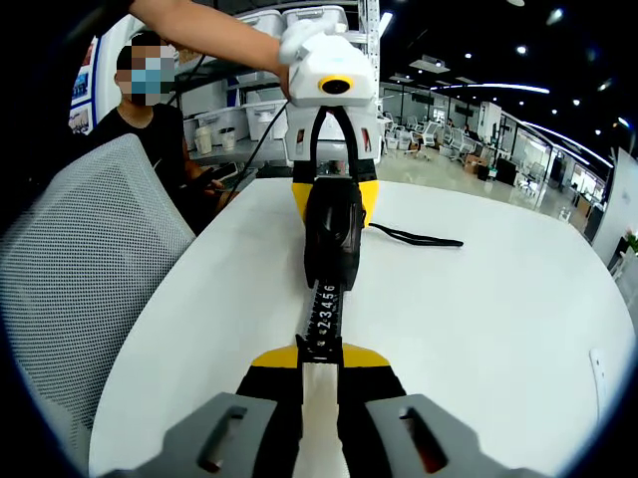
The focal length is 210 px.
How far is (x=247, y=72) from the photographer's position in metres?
0.968

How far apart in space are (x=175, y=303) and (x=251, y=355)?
4.14 inches

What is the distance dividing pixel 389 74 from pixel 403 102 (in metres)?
0.937

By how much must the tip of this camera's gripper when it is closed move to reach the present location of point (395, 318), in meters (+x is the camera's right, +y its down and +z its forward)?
(0.060, 0.002, 0.046)

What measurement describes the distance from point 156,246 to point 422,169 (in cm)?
390.7

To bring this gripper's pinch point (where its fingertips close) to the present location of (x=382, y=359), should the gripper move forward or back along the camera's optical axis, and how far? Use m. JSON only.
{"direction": "back", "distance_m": 0.040}

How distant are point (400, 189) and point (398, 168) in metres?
3.267

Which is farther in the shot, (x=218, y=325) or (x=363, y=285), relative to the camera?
(x=363, y=285)

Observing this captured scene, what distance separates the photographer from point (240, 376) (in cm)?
12.7

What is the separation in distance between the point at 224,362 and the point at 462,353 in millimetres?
197

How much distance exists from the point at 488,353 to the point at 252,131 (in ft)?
4.277

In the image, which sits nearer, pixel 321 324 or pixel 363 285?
pixel 321 324

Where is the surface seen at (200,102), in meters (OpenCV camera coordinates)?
(-1.180, -1.398, 1.426)

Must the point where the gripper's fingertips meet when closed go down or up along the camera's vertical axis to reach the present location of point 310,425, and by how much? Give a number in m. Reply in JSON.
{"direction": "down", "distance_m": 0.056}

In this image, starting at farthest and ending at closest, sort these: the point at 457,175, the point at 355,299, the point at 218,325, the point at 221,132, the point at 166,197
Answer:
the point at 457,175 → the point at 221,132 → the point at 166,197 → the point at 355,299 → the point at 218,325

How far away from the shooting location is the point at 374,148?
197mm

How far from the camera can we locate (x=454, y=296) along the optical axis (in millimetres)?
187

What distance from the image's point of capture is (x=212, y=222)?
29.9cm

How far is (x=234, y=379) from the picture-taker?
124 mm

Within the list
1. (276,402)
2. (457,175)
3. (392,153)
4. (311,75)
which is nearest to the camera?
(276,402)

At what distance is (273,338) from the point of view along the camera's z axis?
0.514 ft

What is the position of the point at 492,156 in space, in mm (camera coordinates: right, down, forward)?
(3766, -1984, 3209)

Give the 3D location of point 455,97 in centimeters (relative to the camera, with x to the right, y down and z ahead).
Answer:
(368.7, -416.7, 388.2)

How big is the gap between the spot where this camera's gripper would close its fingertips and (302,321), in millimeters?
50

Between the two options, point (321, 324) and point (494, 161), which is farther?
point (494, 161)

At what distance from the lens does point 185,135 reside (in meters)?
1.035

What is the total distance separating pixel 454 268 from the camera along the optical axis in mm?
221
